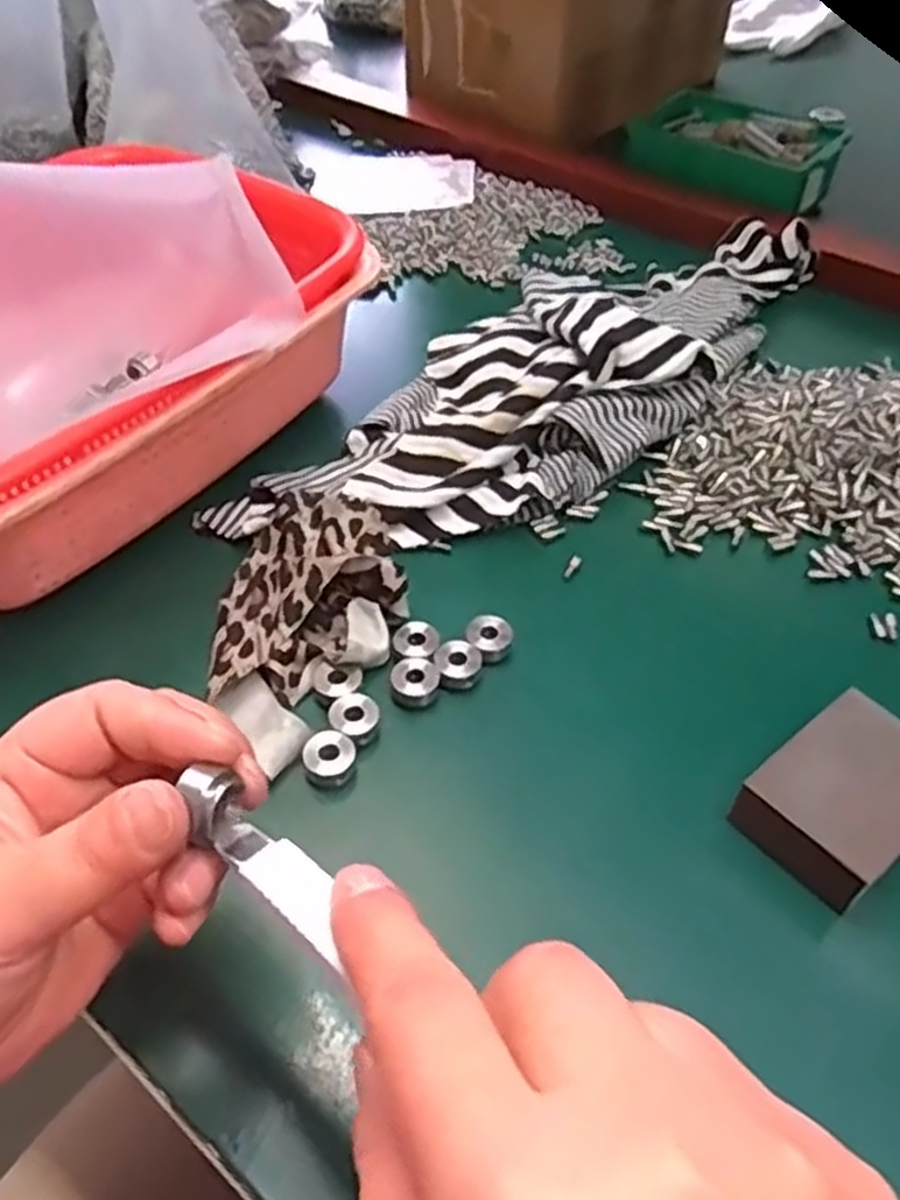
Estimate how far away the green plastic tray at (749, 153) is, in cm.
69.6
